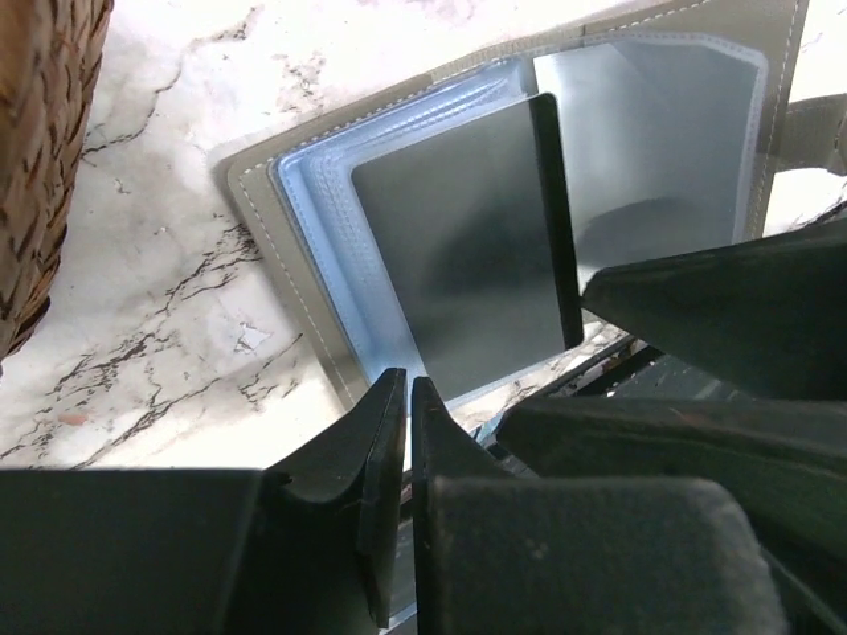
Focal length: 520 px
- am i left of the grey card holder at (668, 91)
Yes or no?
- Yes
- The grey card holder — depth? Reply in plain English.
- It's 6.2 inches away.
